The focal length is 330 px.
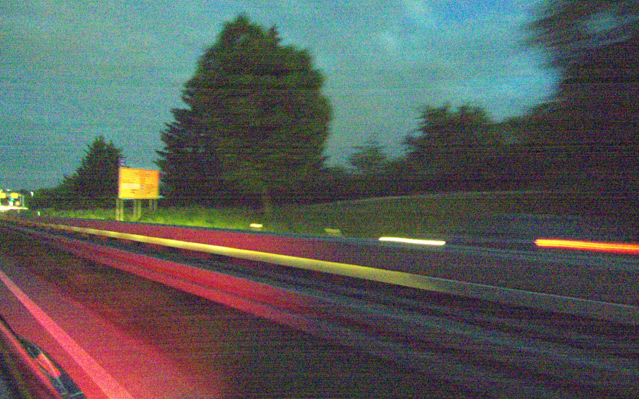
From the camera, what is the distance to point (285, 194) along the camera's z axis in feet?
105

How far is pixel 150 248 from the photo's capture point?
42.4 feet

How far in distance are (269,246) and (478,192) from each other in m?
11.2

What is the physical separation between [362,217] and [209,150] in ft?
84.0

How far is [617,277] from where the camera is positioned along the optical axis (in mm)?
5882

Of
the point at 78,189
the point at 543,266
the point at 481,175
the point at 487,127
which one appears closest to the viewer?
the point at 543,266

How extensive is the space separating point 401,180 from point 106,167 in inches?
2300

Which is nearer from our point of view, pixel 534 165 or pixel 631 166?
pixel 631 166

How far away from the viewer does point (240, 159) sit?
22.9 m

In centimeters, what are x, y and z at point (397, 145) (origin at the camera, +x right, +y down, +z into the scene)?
(1048, -707, 4501)

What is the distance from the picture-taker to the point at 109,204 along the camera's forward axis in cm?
6075

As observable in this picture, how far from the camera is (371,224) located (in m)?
18.9

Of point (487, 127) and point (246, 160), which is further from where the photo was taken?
point (487, 127)

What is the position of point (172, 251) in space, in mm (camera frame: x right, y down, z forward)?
(-5267, 1795, 11875)

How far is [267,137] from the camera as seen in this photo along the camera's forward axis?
24828 millimetres

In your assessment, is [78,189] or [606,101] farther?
[78,189]

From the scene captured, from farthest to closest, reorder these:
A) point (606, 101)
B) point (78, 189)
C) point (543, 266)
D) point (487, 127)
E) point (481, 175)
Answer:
point (78, 189), point (487, 127), point (481, 175), point (606, 101), point (543, 266)

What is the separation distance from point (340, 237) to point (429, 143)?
25455mm

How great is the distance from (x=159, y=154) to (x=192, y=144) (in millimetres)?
5651

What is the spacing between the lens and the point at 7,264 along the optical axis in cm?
837

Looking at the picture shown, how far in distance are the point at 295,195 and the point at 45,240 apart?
911 inches

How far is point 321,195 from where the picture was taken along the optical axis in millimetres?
29526

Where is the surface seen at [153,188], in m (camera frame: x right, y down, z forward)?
(-19.19, -1.18, 38.33)
